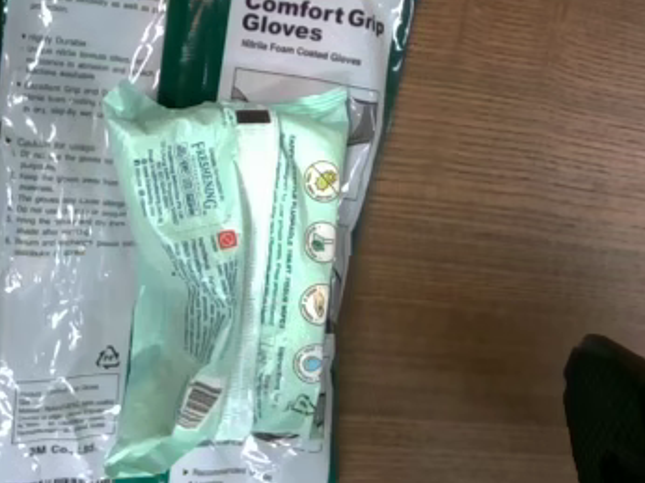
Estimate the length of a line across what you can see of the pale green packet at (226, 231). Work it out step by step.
Physical size ≈ 10.8 cm
Edges: (226, 102), (228, 438)
Size in pixels = √((228 − 226)² + (438 − 102)²) = 336 px
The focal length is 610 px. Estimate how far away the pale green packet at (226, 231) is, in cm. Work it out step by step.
Distance = focal length × physical size ÷ size in pixels = 610 × 10.8 ÷ 336 = 19.6 cm
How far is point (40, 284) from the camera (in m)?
0.20
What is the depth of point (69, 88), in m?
0.19
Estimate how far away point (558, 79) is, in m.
0.23
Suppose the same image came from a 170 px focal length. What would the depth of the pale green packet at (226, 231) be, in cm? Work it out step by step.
Distance = focal length × physical size ÷ size in pixels = 170 × 10.8 ÷ 336 = 5.5 cm
